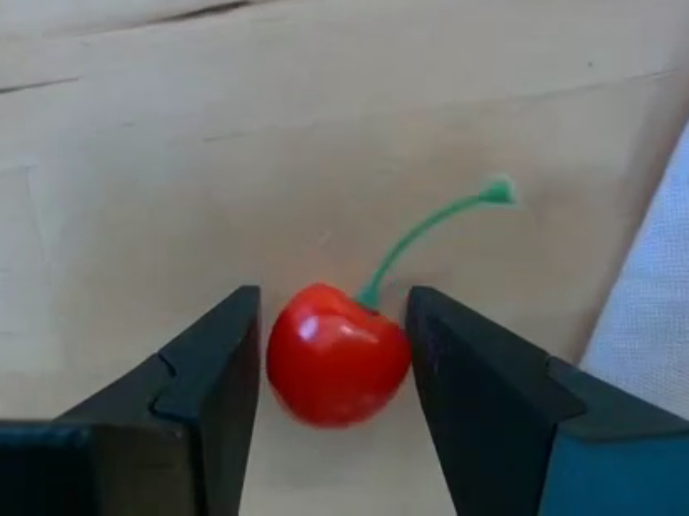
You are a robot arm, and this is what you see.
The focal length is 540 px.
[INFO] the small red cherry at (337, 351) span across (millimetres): 24
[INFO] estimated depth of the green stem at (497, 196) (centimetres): 11
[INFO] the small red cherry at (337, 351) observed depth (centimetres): 9
